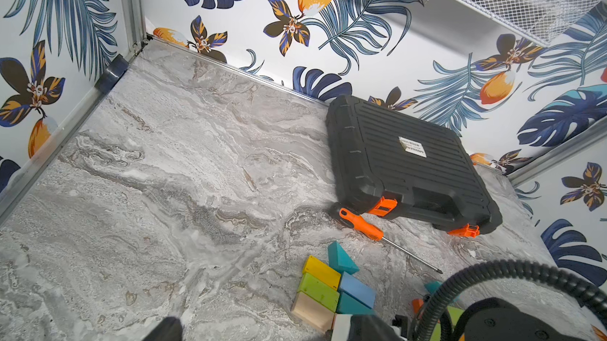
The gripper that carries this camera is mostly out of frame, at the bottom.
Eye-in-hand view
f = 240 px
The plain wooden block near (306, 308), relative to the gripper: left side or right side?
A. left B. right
B. right
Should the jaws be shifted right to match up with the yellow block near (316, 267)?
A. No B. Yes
B. Yes
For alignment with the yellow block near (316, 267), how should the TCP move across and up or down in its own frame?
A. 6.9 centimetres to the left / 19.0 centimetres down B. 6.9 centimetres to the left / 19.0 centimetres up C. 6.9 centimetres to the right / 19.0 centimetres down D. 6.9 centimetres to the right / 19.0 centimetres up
C. 6.9 centimetres to the right / 19.0 centimetres down
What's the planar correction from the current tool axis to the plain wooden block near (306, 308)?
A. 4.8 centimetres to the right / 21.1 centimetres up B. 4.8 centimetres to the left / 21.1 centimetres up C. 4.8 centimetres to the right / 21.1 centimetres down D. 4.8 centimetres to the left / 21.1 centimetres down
C. 4.8 centimetres to the right / 21.1 centimetres down
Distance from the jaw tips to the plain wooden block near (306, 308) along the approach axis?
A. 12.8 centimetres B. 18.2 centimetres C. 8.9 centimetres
B. 18.2 centimetres
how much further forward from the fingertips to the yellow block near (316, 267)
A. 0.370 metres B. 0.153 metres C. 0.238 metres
C. 0.238 metres
